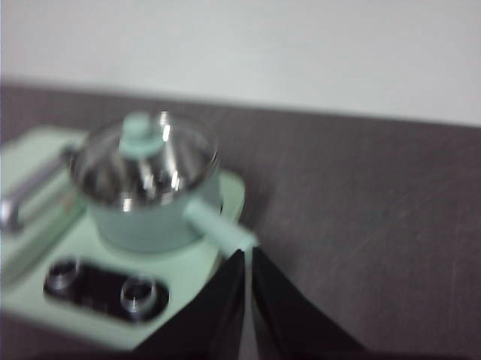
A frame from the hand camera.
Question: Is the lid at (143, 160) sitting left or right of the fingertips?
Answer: Left for the lid at (143, 160).

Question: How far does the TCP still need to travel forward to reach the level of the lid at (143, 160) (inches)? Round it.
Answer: Approximately 9 inches.

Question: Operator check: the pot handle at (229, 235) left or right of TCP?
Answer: Left.

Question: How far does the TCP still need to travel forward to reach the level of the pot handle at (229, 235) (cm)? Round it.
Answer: Still 17 centimeters.

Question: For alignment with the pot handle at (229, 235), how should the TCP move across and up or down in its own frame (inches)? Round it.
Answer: It's 1 inch to the left and 4 inches down in the gripper's frame.

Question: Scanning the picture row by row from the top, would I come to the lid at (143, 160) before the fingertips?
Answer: Yes.

